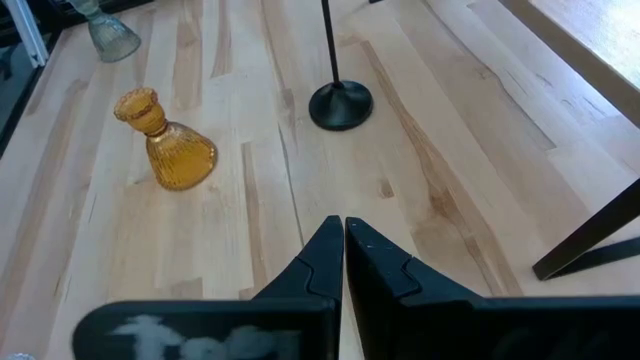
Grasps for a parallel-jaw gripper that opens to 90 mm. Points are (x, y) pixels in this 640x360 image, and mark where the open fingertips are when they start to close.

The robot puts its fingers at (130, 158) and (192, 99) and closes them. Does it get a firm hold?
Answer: Yes

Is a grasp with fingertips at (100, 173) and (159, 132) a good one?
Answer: No

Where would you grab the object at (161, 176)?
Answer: [[130, 149], [185, 110]]

